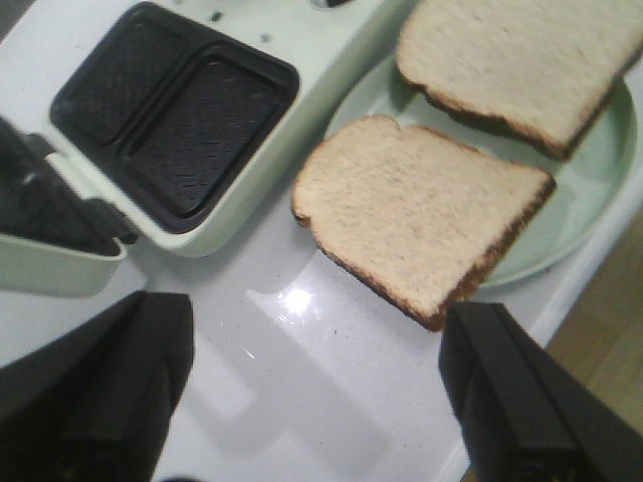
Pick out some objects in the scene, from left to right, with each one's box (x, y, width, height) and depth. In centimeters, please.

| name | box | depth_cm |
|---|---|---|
| bread slice | [292, 115, 263, 215] | 29.0 |
| light green plate | [327, 56, 310, 230] | 27.3 |
| bread slice | [396, 0, 247, 159] | 27.7 |

